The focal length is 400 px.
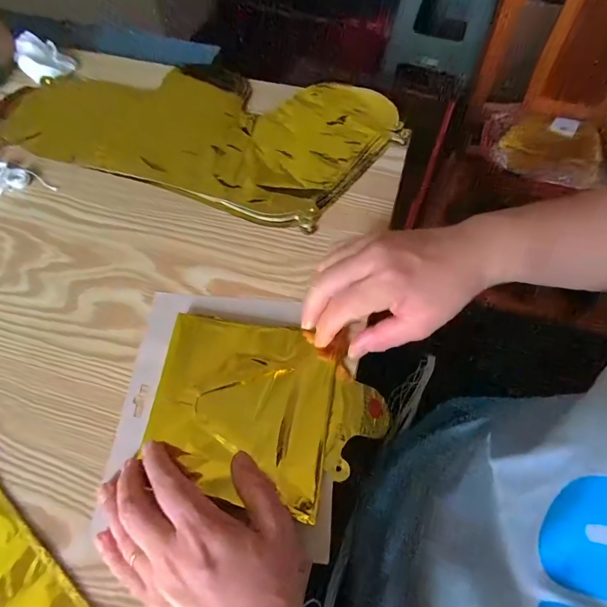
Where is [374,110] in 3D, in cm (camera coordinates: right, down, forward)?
(8.2, -22.3, 47.2)

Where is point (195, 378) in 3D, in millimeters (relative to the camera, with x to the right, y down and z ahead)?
(-85, 59, 310)

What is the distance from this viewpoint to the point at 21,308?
35.0 centimetres

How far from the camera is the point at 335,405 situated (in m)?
0.308

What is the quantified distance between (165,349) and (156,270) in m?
0.083

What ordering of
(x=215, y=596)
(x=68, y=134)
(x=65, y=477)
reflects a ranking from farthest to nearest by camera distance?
(x=68, y=134), (x=65, y=477), (x=215, y=596)

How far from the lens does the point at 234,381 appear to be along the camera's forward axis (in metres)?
0.309

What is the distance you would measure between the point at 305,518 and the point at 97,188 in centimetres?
37.3

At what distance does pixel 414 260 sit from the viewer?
0.865ft

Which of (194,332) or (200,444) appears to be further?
(194,332)

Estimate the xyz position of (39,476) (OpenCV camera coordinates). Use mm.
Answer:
(-194, 128, 285)

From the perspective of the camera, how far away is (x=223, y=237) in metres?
0.388

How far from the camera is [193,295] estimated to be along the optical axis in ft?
1.162

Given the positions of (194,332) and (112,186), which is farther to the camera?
(112,186)

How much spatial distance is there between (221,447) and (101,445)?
0.305 feet

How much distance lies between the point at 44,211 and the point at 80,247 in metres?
0.067

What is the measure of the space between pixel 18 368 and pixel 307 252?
265mm

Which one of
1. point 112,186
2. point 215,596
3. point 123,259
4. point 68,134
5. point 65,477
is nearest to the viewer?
point 215,596

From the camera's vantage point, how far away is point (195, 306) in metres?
0.347

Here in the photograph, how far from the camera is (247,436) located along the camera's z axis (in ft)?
0.957

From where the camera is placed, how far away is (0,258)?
37.5 centimetres

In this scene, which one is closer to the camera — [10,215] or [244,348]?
[244,348]

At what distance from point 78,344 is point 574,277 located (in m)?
0.410
